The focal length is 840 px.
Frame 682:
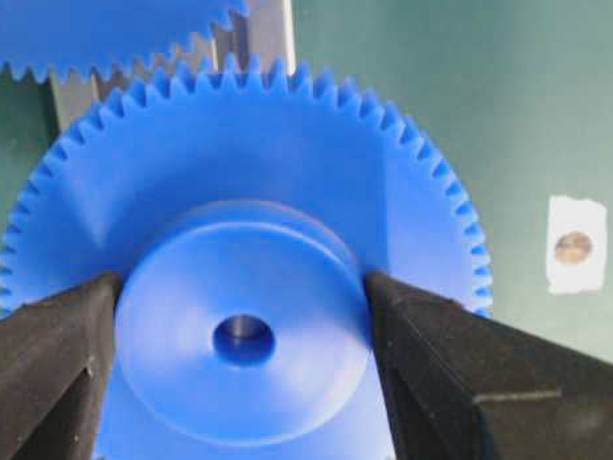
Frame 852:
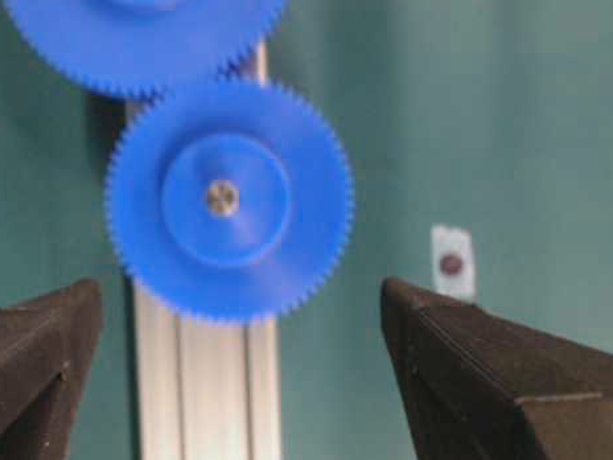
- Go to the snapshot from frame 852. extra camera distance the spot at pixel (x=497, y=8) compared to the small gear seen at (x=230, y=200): 79 mm
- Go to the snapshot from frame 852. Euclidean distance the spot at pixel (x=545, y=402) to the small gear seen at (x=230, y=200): 227 mm
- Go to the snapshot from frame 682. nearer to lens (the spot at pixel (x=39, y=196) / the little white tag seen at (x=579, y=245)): the spot at pixel (x=39, y=196)
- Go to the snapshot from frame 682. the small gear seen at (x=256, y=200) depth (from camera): 165 mm
